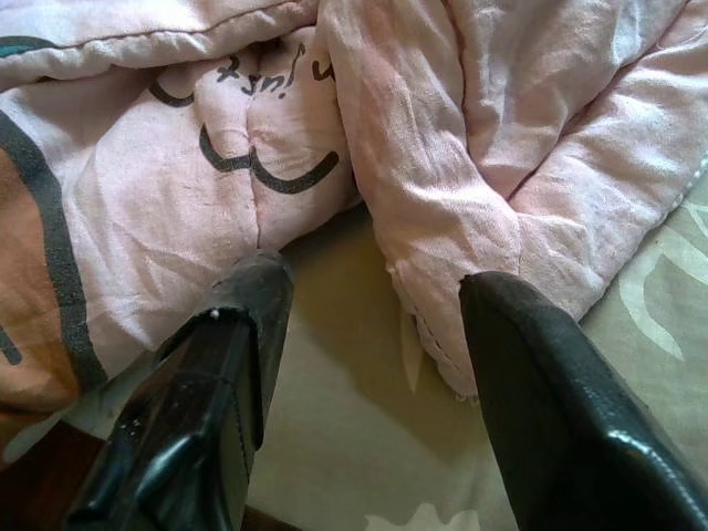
<question>Any idea how far the surface at (530, 217) is from the surface at (451, 337) (inches)? A rough figure will do. Format: JSON</question>
<answer>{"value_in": 2}</answer>
<question>Work out how far the surface at (583, 25) is from the camera's viewpoint. [inches] A rough figure will do. Format: JSON</question>
<answer>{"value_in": 6}</answer>
<question>How far away from the viewer does the surface at (177, 125) sit (inches)? A rough figure will do. Format: JSON</question>
<answer>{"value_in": 6}</answer>
<question>Camera distance of the surface at (225, 231) (inches)? A rough figure will do. Format: JSON</question>
<answer>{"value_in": 6}</answer>
<question>Which has the lower depth value, the surface at (451, 337) or the surface at (345, 340)? Format: JSON</question>
<answer>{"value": "surface at (451, 337)"}</answer>
